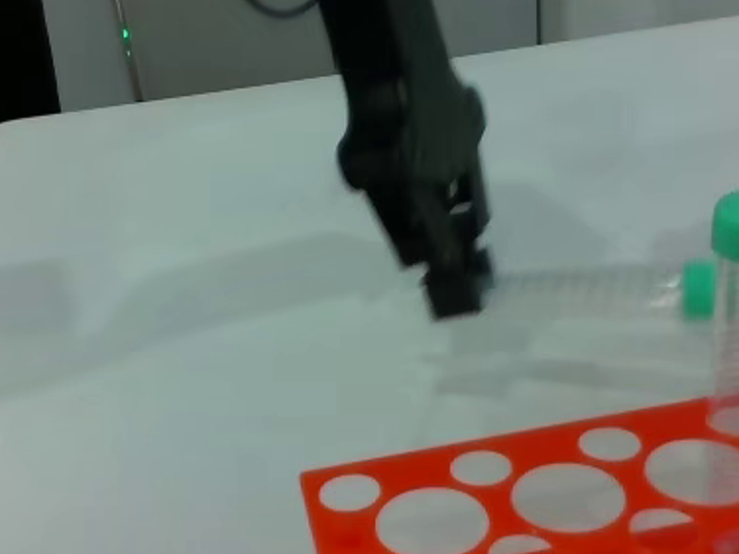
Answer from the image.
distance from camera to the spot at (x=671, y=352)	48.1 centimetres.
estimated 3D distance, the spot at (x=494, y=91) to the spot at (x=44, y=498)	41.8 centimetres.
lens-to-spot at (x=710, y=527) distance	29.6 centimetres.
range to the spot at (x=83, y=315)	53.4 centimetres.
